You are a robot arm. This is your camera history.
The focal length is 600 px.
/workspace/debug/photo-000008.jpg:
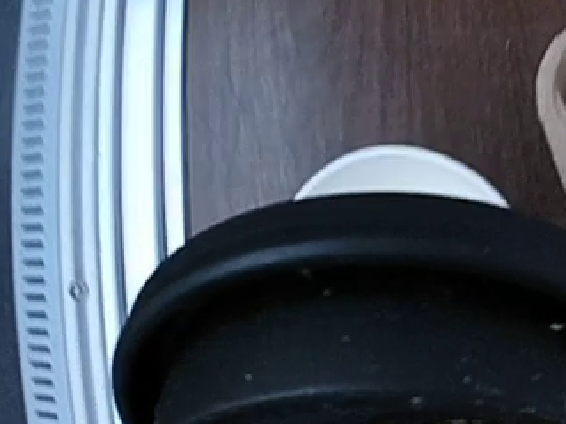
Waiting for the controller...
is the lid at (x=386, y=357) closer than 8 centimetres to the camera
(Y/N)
Y
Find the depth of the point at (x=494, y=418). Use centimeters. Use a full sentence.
The point at (x=494, y=418) has a depth from the camera of 6.1 centimetres.
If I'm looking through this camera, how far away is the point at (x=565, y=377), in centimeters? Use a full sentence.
From where the picture was taken, the point at (x=565, y=377) is about 6.4 centimetres away.
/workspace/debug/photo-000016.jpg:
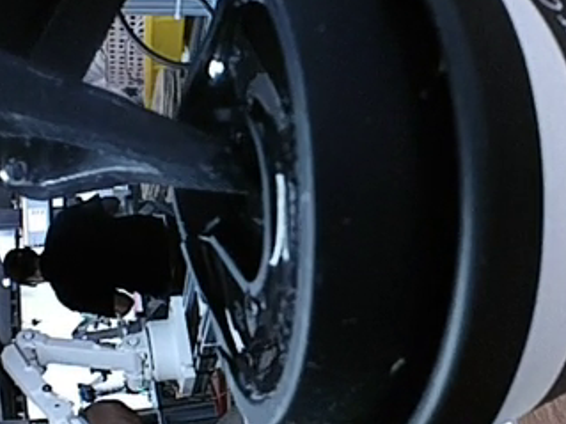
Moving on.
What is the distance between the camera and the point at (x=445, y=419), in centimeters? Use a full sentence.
The distance between the lens and the point at (x=445, y=419) is 6.8 centimetres.
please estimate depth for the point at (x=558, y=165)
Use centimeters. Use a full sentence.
The z-distance from the camera to the point at (x=558, y=165) is 6.4 centimetres.
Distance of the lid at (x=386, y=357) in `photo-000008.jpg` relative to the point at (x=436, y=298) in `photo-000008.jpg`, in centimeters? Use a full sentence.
The segment joining the point at (x=436, y=298) in `photo-000008.jpg` and the lid at (x=386, y=357) in `photo-000008.jpg` has a length of 0.9 centimetres.
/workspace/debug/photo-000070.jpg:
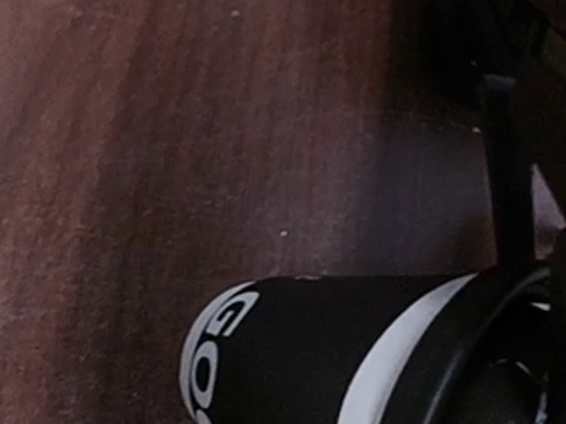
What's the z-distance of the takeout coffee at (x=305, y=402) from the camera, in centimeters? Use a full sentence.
From where the picture was taken, the takeout coffee at (x=305, y=402) is about 12.1 centimetres away.
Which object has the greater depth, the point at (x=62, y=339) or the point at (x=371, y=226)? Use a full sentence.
From the camera's viewpoint, the farther of the point at (x=62, y=339) and the point at (x=371, y=226) is the point at (x=371, y=226).
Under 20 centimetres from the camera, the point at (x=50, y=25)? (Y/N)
Y
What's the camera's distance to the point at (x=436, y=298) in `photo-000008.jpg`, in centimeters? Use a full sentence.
The distance between the camera and the point at (x=436, y=298) in `photo-000008.jpg` comes out to 6.5 centimetres.
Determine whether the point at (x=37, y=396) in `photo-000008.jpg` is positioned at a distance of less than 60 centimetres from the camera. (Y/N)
Y
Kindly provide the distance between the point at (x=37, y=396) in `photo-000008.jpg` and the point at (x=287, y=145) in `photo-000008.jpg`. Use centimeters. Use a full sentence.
The distance from the point at (x=37, y=396) in `photo-000008.jpg` to the point at (x=287, y=145) in `photo-000008.jpg` is 23.2 centimetres.
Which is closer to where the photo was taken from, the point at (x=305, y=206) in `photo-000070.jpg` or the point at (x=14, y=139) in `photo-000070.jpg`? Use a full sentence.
Between the point at (x=305, y=206) in `photo-000070.jpg` and the point at (x=14, y=139) in `photo-000070.jpg`, the one more in the foreground is the point at (x=14, y=139) in `photo-000070.jpg`.
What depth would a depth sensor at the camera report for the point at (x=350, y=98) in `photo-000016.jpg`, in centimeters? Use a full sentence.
Looking through the camera, the point at (x=350, y=98) in `photo-000016.jpg` is about 6.5 centimetres away.
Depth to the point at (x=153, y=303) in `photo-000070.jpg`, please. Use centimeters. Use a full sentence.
Relative to the camera, the point at (x=153, y=303) in `photo-000070.jpg` sits at a depth of 17.5 centimetres.
